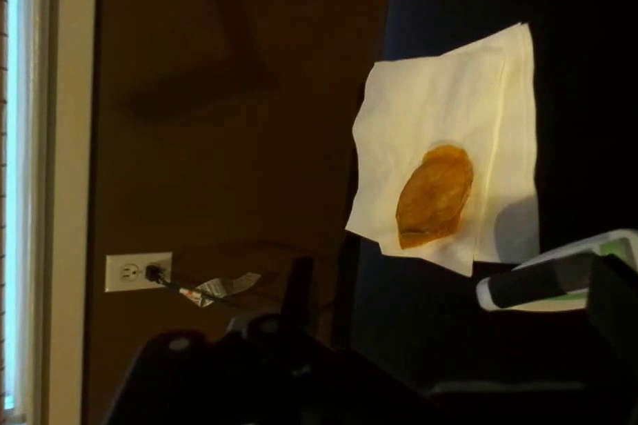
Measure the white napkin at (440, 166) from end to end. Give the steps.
Actual size ≈ 17.2 cm
Opposite edges: (438, 57), (442, 266)
Size in pixels = √((442 − 438)² + (266 − 57)²) = 209 px
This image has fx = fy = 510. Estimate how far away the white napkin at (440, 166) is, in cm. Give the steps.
Depth = focal length × actual size / size in pixels = 510 × 17.2 / 209 = 42.0 cm
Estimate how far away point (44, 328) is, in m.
0.87
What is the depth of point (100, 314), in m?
0.94
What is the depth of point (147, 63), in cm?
88.9
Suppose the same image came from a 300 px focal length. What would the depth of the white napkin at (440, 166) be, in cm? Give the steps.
Depth = focal length × actual size / size in pixels = 300 × 17.2 / 209 = 24.7 cm
